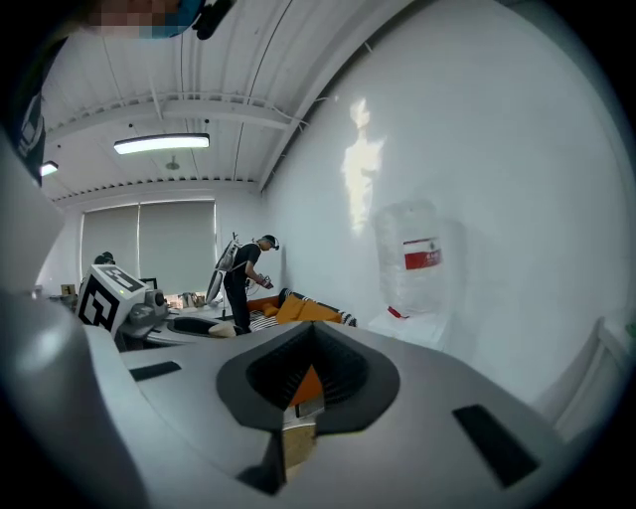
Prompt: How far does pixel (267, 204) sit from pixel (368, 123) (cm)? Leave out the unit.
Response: 250.1

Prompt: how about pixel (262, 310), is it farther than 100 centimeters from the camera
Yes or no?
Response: yes

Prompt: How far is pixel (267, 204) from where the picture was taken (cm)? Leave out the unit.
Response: 291.7

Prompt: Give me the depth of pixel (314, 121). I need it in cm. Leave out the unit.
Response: 134.6

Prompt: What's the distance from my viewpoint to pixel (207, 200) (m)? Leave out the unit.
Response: 2.608

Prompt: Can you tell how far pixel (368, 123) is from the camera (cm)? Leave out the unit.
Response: 82.9

